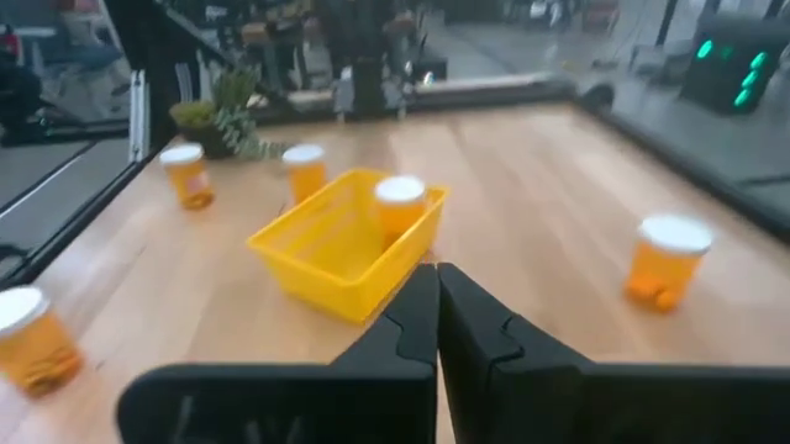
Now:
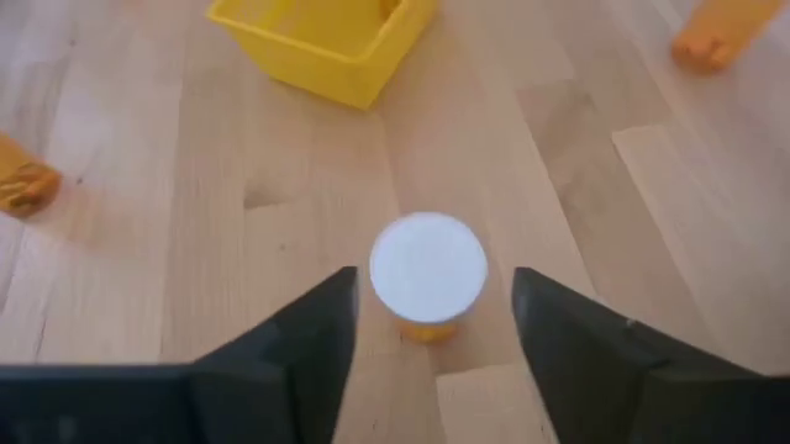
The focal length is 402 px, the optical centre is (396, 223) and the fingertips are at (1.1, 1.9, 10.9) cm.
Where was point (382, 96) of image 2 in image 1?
[375, 312]
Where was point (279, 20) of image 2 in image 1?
[302, 248]
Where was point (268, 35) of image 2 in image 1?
[289, 260]
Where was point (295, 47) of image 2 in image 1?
[306, 270]
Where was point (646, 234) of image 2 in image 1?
out of view
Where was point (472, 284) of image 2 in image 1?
out of view
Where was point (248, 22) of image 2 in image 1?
[278, 249]
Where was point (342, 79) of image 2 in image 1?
[340, 297]
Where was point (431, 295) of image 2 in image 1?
out of view
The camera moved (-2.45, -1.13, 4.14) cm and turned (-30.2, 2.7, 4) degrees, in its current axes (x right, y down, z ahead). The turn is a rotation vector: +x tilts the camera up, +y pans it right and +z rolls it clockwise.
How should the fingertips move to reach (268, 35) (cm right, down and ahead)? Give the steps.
In image 1: (289, 260)
Lens distortion: small
Corrected for the turn = (289, 260) rotated by (30.2, -2.7, -4) degrees = (252, 45)
Disparity in x = 252 - 268 = -16 px
Pixels from centre = 252 - 396 = -144 px
Depth = (focal length * move right - pixels from centre * move ahead) / disparity = (402 * (-2.45) - (-144) * 4.14) / (-16) = (-984.9 - (-596.16)) / (-16) = -388.74 / (-16) = 24.3 cm
Right of the camera = (x - centre x) * depth / focal length = (268 - 396) * 24.3 / 402 = -7.7 cm
Down from the camera = (y - centre y) * depth / focal length = (35 - 223) * 24.3 / 402 = -11.4 cm
Offset = (right, down, depth) - fingertips = (-7.7, -11.4, 24.3) - (1.1, 1.9, 10.9) = (-8.8, -13.3, 13.4) cm
Between the fingers? no
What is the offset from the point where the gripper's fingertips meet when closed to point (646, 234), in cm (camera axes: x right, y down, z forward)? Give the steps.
In image 1: out of view, so can't triangulate
Depth by eye: about 23.3 cm
Right of the camera = (x - centre x) * depth / focal length = (646 - 396) * 23.3 / 402 = 14.5 cm
Down from the camera = (y - centre y) * depth / focal length = (234 - 223) * 23.3 / 402 = 0.6 cm
Offset = (right, down, depth) - fingertips = (14.5, 0.6, 23.3) - (1.1, 1.9, 10.9) = (13.4, -1.3, 12.4) cm
Between the fingers? no
